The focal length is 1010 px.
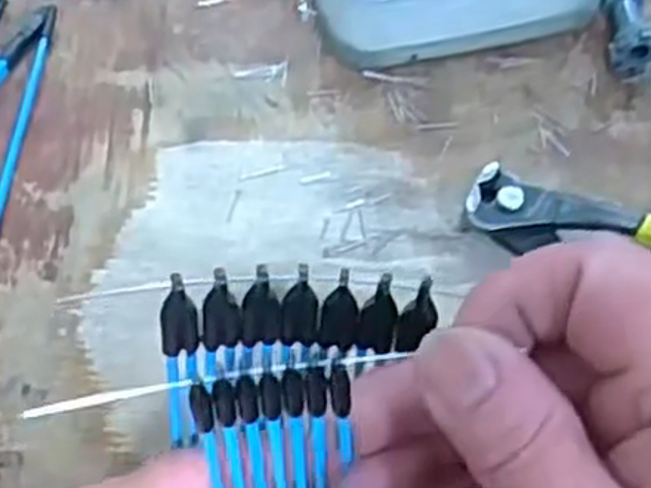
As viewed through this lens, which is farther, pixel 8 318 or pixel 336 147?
pixel 336 147

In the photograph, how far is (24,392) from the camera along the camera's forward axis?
0.337 metres

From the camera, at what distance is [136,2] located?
445mm

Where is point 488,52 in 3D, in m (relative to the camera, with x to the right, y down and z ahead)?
(0.068, -0.079, 0.444)

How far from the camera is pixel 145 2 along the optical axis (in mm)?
445

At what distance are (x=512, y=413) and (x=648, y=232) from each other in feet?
0.730

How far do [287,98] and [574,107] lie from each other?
0.118 m

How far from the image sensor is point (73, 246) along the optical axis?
373 mm

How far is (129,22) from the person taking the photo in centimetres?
43.7

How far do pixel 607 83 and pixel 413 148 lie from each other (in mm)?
91

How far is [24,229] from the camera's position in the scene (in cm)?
37.6

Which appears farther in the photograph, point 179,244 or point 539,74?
point 539,74

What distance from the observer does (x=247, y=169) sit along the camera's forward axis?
0.400 meters

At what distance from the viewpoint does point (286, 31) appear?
44.2 centimetres

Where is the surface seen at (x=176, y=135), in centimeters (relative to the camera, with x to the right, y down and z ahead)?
(-5.9, -4.2, 40.6)

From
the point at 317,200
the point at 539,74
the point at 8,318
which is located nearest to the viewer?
the point at 8,318

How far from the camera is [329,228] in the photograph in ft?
1.278

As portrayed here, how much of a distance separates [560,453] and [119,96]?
0.284 metres

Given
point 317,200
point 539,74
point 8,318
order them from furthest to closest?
point 539,74 → point 317,200 → point 8,318

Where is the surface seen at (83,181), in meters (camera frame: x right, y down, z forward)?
(-0.093, -0.024, 0.390)

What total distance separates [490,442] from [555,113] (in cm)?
27.1

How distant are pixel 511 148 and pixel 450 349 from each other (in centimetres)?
24.0
